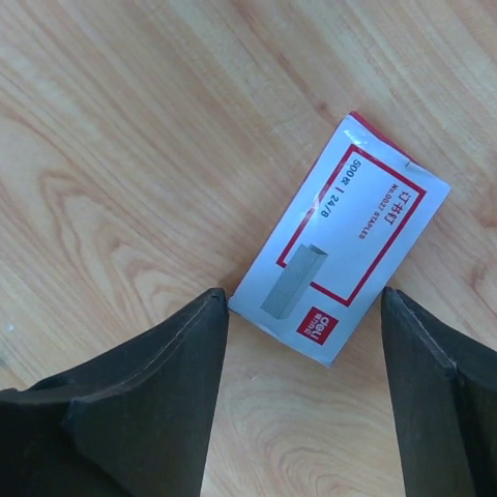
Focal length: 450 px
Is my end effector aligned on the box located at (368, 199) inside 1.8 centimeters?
no

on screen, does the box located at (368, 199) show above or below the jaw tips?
above

